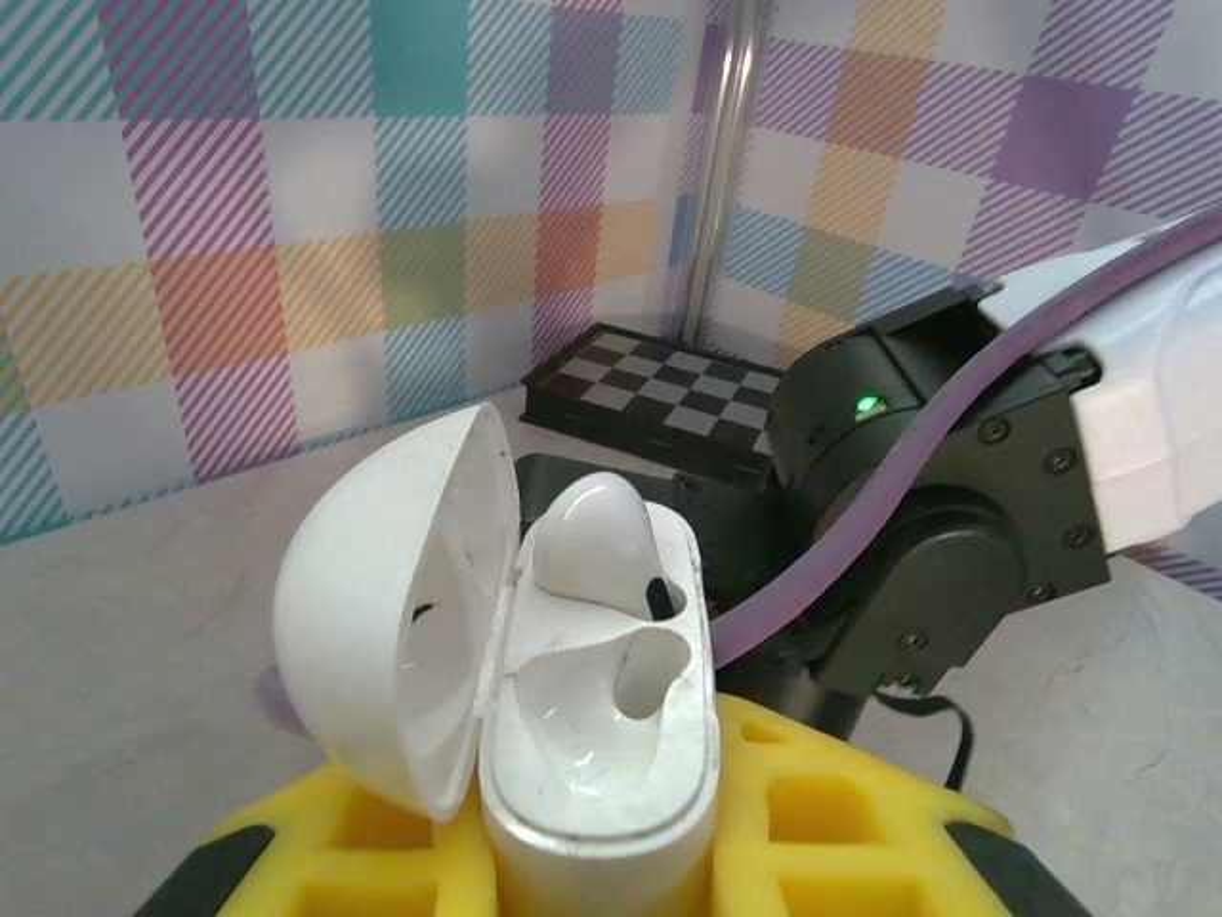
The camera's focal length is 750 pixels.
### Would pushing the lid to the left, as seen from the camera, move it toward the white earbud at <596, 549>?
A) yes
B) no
B

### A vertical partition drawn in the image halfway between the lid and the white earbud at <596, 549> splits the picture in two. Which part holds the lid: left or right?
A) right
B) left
B

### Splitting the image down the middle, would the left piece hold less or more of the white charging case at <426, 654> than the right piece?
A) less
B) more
B

